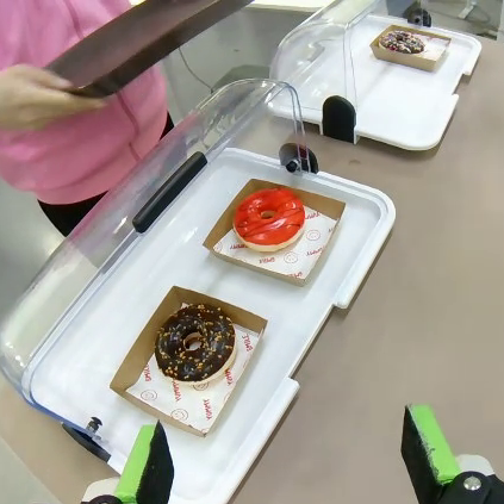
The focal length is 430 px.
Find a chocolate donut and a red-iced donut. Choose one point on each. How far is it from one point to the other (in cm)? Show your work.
Chocolate donut: at (196, 348), depth ≈ 45.6 cm
Red-iced donut: at (269, 219), depth ≈ 53.1 cm
Offset in the image plane ≈ 17.0 cm
Depth offset = 53.1 - 45.6 = 7.5 cm
Straight-line distance = √(offset in the image plane² + depth offset²) = √(17.0² + 7.5²) = 18.6 cm
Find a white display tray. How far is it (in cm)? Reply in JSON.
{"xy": [72, 369], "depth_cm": 49.6}
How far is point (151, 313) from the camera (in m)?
0.52
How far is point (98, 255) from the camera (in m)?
0.35
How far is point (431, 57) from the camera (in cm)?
72.8
